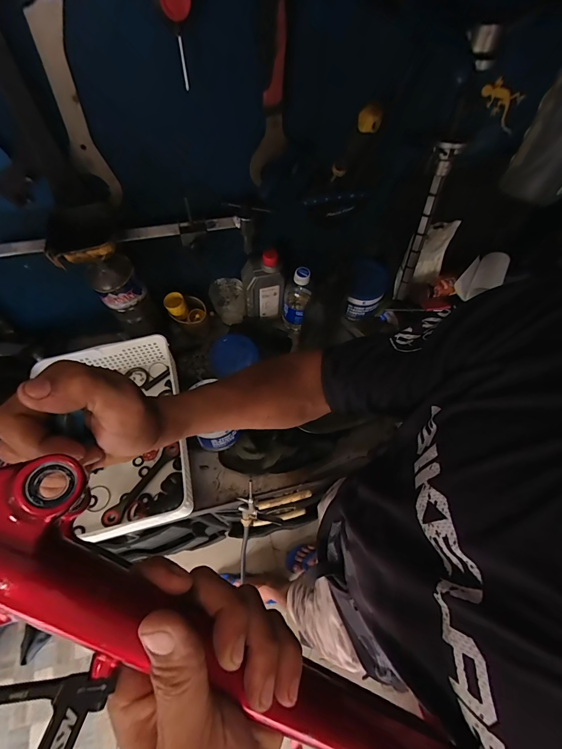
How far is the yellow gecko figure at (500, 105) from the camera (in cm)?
52.2
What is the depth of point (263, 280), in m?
0.66
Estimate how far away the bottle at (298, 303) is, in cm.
69.6
